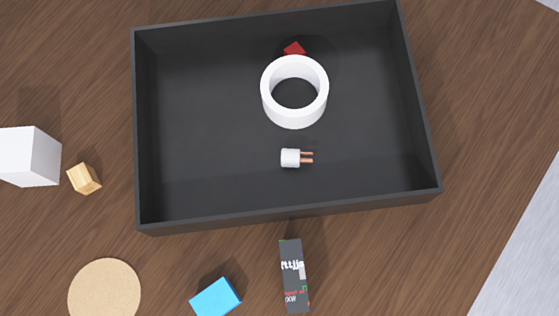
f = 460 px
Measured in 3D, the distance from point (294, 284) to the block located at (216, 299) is 11 centimetres.
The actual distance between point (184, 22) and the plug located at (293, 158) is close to 26 centimetres.
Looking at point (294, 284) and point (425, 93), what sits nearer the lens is point (294, 284).
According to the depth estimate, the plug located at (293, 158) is 65 centimetres from the camera.
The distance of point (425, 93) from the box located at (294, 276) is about 35 centimetres.
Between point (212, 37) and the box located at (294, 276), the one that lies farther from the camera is point (212, 37).
